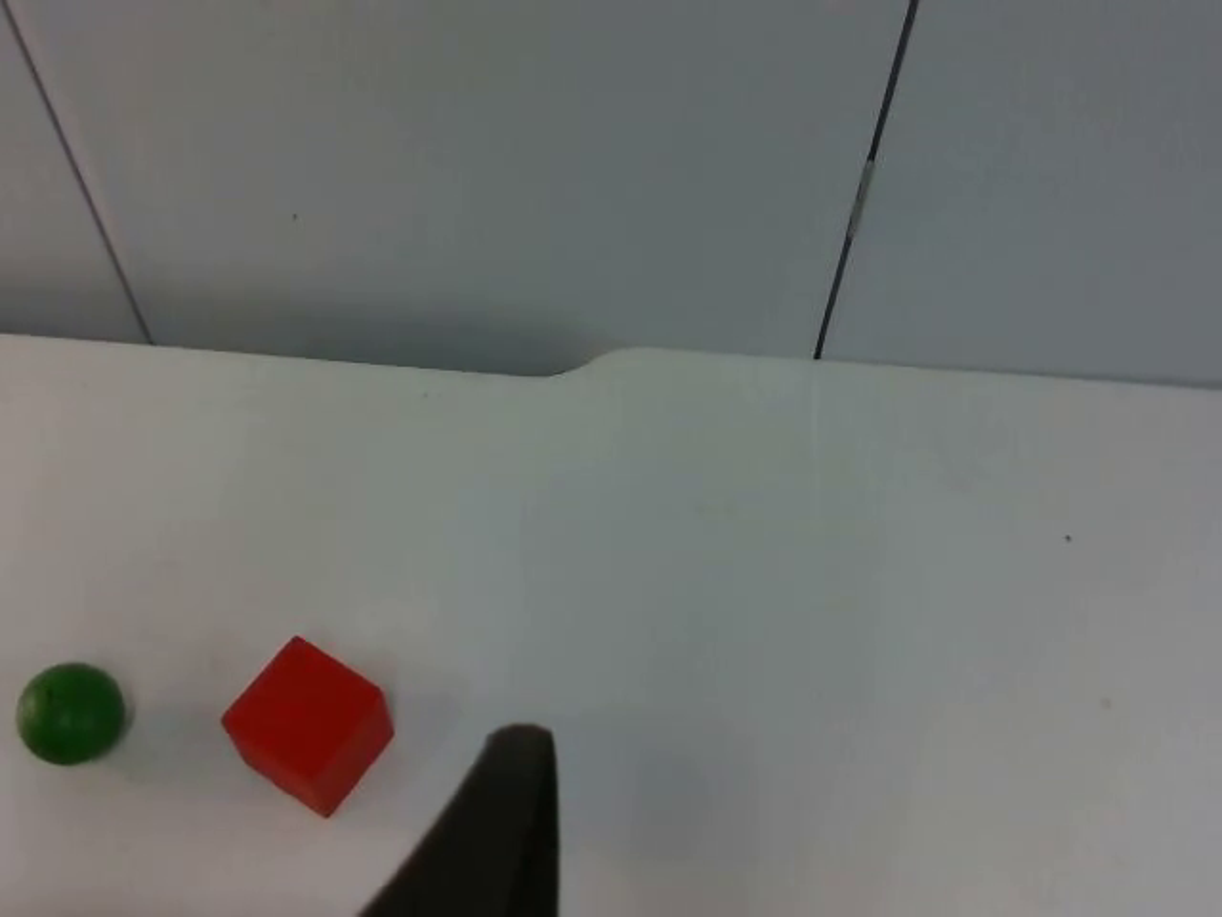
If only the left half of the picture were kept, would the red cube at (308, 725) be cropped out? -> No
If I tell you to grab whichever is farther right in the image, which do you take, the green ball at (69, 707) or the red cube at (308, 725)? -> The red cube
